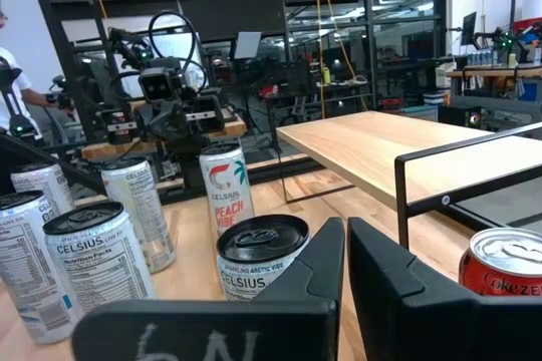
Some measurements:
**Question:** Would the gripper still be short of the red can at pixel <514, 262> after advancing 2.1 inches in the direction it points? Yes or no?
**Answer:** Yes.

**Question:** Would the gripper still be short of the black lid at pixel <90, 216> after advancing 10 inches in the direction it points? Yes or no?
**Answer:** No.

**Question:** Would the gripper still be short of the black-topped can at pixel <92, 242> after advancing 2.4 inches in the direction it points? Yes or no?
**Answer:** Yes.

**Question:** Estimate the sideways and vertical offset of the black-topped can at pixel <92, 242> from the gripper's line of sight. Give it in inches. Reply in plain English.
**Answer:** You'd go 7.0 inches to the left and 2.8 inches down.

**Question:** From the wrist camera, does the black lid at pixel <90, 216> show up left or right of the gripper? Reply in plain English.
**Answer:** Should be left.

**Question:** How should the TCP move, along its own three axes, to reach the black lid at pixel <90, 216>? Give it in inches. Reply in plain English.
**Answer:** Measured from the fingertips in the gripper's own frame, the black lid at pixel <90, 216> lies 7.4 inches to the left, 2.4 inches down and 5.1 inches forward.

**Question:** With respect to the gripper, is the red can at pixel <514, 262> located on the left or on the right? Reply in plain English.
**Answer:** The red can at pixel <514, 262>? right.

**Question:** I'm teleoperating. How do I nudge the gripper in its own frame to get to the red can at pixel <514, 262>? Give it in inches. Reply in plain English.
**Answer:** The hand-frame displacement from the fingertips to the red can at pixel <514, 262> is 4.3 inches to the right, 2.4 inches down and 2.8 inches forward.

